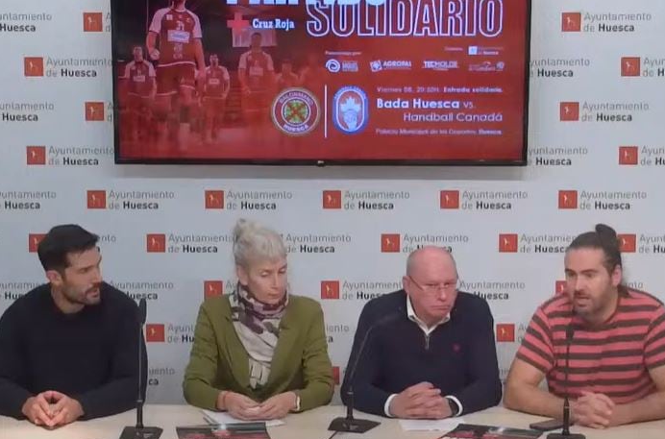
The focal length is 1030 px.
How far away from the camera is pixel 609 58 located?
14.0ft

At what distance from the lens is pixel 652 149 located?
4.31 m

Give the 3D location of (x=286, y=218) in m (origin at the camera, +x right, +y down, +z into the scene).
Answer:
(-0.19, 0.00, 4.36)

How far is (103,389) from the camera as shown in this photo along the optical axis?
11.6 ft

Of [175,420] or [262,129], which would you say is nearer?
[175,420]

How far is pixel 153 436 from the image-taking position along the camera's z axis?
3.28 meters

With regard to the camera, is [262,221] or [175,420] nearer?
[175,420]

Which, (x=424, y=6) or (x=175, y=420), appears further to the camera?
(x=424, y=6)

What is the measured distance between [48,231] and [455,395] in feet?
6.08

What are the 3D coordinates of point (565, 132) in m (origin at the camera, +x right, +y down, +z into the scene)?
(0.98, -0.37, 4.31)

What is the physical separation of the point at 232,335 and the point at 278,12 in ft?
4.40

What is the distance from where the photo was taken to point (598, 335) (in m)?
3.69

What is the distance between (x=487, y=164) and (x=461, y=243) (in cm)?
36

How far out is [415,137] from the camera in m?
4.26

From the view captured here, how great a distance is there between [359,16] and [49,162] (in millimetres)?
1437

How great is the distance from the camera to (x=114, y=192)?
14.2ft

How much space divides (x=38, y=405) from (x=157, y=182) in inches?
48.5

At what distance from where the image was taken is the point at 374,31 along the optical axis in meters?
4.21

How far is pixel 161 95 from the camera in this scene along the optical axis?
4.22 metres

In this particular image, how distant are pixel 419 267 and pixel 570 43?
1.26 m

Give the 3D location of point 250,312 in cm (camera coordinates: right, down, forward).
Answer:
(-31, 35, 383)
